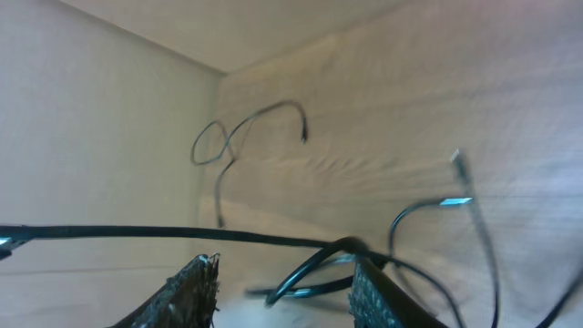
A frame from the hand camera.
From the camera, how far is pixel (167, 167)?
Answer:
87.4 cm
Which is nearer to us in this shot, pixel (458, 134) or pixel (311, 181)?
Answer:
pixel (458, 134)
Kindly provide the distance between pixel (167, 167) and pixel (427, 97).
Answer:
73.1 cm
